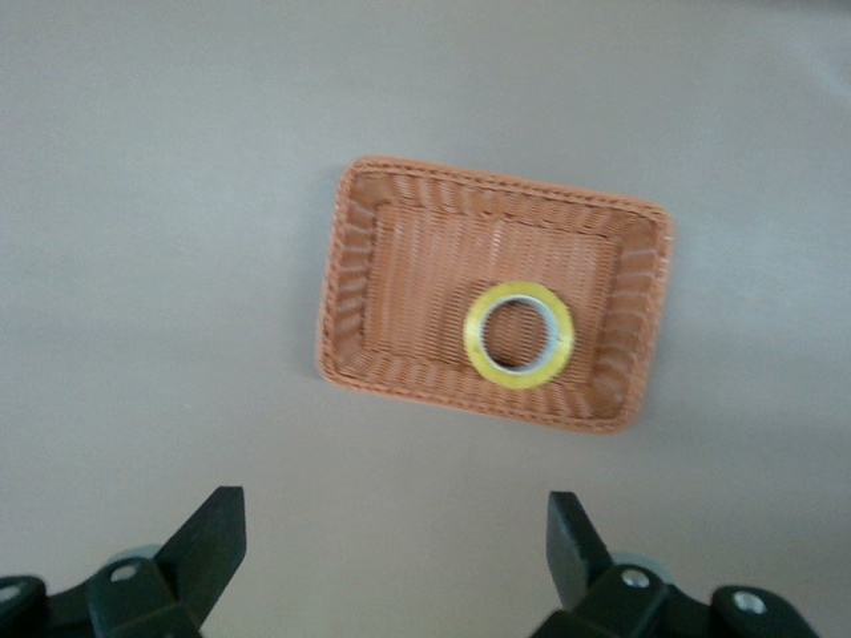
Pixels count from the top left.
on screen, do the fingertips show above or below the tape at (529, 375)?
below
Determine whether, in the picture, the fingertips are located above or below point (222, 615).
above
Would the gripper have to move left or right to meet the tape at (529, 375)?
right
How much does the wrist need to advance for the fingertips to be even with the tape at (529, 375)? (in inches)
15.0
